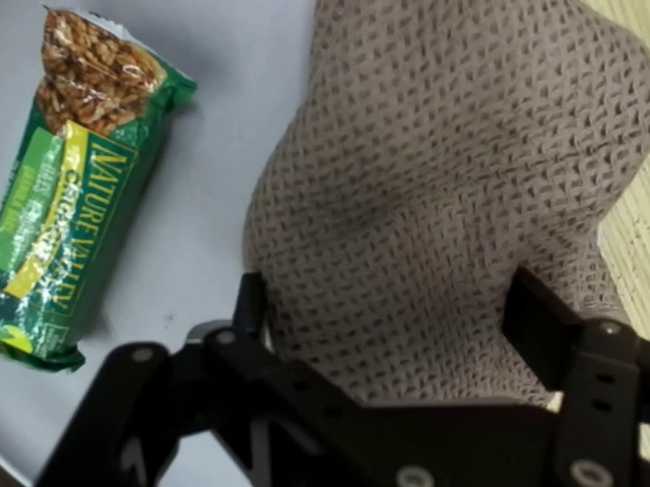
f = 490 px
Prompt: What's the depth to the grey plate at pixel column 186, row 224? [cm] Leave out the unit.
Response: 19.4

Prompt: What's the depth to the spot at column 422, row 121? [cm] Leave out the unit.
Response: 14.1

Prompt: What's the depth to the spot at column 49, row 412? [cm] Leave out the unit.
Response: 20.3

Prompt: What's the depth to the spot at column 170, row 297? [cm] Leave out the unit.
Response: 19.9

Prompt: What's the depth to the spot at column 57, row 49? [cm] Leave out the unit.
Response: 16.5

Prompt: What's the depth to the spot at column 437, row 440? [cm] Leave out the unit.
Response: 8.7

